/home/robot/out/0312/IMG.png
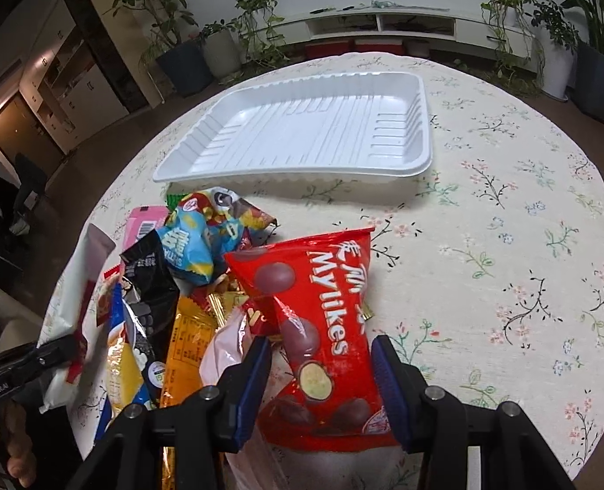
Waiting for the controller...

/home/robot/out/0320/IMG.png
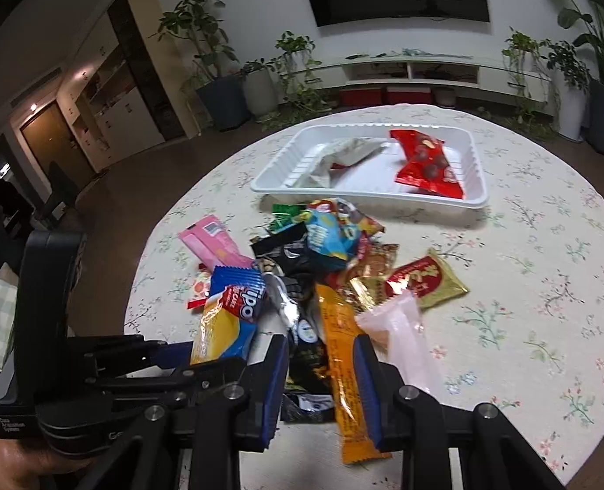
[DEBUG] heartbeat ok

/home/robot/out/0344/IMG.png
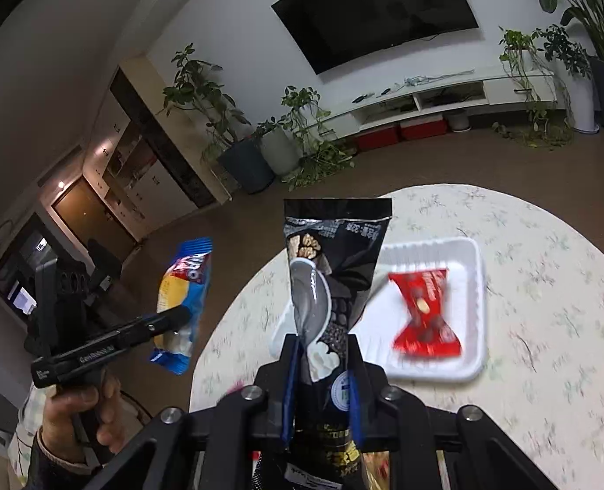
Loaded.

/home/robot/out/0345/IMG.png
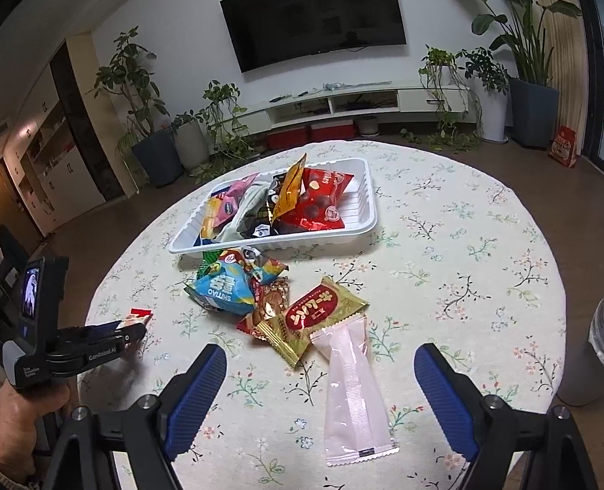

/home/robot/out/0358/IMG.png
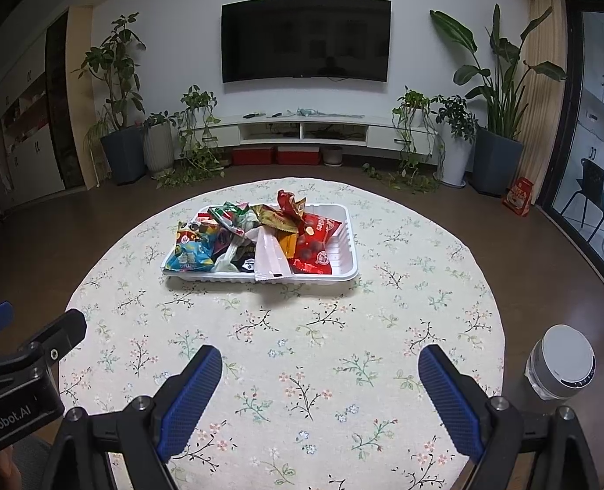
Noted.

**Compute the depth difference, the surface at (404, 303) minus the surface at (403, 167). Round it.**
-159 cm

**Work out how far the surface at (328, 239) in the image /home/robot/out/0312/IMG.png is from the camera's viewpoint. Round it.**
13 cm

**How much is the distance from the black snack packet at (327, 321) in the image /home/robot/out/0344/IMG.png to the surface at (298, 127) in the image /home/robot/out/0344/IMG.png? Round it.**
219 cm

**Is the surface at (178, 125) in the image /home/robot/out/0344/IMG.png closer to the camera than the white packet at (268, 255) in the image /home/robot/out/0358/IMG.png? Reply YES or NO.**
NO

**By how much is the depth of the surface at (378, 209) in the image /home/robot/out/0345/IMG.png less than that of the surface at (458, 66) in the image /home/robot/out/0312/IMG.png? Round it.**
94 cm

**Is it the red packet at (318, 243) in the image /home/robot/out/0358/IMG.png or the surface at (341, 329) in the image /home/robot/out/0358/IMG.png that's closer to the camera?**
the surface at (341, 329) in the image /home/robot/out/0358/IMG.png

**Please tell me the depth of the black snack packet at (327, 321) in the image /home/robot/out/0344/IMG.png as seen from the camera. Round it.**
10 cm

